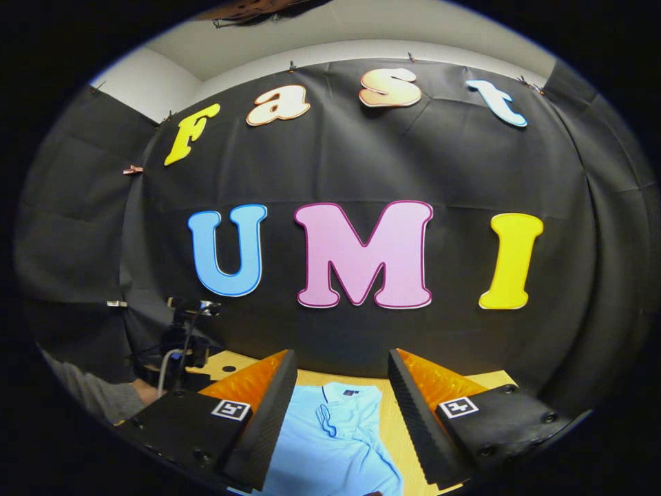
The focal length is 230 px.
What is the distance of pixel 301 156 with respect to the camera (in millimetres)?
602

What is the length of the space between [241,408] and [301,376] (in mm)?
727

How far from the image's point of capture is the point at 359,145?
0.567m

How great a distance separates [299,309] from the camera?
0.626 metres

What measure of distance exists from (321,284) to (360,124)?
21.80 inches

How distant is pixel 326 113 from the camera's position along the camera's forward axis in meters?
0.592

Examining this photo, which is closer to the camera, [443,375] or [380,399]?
[443,375]

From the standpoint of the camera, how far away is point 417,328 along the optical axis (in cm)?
54.7

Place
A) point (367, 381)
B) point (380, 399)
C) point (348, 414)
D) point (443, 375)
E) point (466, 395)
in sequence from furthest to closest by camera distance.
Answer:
1. point (367, 381)
2. point (380, 399)
3. point (348, 414)
4. point (443, 375)
5. point (466, 395)

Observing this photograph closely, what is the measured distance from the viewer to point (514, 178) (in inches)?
17.37

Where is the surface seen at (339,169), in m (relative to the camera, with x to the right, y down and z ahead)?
(0.024, -0.247, 0.578)

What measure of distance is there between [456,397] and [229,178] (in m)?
0.775

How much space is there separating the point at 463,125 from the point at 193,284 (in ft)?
3.578

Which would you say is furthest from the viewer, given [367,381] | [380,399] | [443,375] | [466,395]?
[367,381]

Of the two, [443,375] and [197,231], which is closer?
[443,375]

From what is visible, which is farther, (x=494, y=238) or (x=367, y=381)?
(x=367, y=381)

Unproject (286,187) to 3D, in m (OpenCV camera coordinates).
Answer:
(-0.128, -0.201, 0.610)

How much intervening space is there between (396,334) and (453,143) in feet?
2.134

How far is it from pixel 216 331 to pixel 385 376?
0.663 meters

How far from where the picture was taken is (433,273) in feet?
1.718

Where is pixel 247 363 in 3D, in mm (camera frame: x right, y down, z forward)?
(-321, 493, 687)

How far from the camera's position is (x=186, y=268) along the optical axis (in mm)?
679

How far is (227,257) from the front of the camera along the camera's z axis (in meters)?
0.643
